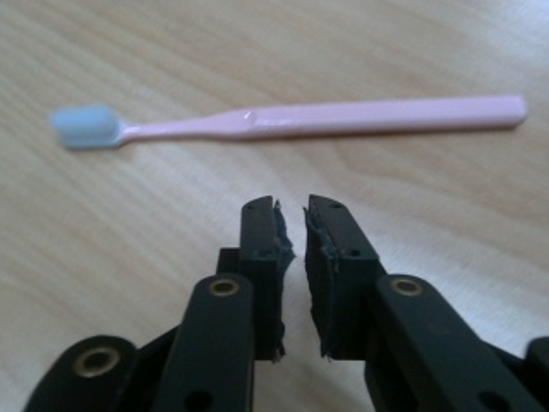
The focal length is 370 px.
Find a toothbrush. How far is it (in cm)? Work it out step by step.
Pixel: (88, 126)
Edge pixels: (54, 128), (524, 117)
Apparent size = √((524 - 54)² + (128 - 117)²) = 470 px
Real size ≈ 18.6 cm
Distance = focal length · real size / apparent size = 370 · 18.6 / 470 = 14.6 cm
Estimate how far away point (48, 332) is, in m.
0.132
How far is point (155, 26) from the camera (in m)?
0.187
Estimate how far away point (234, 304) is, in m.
0.065
